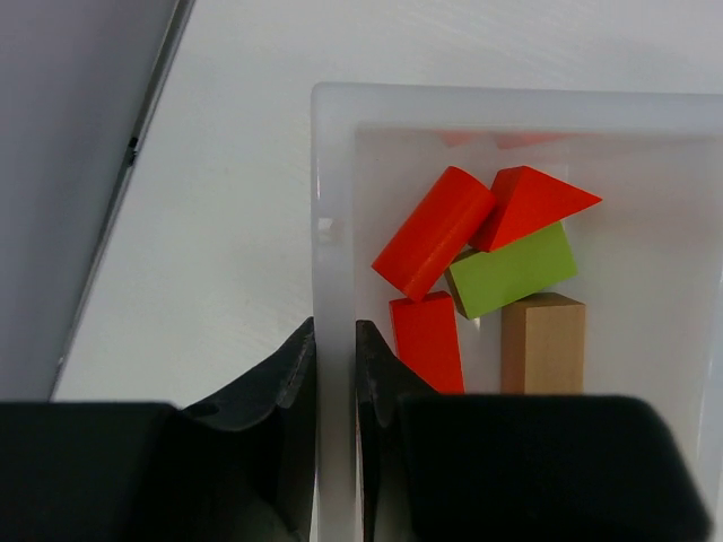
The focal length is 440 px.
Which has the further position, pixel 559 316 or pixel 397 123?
pixel 559 316

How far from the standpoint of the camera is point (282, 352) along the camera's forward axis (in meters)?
0.109

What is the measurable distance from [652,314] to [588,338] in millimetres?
25

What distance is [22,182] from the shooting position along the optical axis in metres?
0.202

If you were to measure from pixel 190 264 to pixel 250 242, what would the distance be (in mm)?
34

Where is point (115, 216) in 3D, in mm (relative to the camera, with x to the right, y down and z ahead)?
(-124, -32, 225)

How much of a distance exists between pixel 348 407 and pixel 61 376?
0.209 metres

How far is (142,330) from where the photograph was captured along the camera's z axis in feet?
0.757

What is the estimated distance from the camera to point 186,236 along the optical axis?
220mm

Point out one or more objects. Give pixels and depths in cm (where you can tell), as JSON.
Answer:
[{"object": "red wedge", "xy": [531, 203], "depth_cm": 16.1}, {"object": "red bar", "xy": [428, 340], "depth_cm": 17.7}, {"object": "tan block", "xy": [542, 342], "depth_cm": 17.0}, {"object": "clear white plastic tray", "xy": [336, 203]}, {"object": "red cylinder", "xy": [435, 232], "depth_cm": 16.6}, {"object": "yellow-green block", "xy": [511, 270], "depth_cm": 17.5}]

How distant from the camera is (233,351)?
0.225 metres

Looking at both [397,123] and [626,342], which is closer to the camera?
[397,123]

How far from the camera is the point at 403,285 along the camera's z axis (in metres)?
0.167

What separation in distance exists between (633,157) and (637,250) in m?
0.036

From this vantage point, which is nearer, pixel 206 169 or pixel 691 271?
pixel 691 271

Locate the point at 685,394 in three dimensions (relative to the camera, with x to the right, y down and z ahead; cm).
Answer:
(13.1, 4.7, 17.4)

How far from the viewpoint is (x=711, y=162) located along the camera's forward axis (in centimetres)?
15.6

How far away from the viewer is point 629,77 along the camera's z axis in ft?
0.599
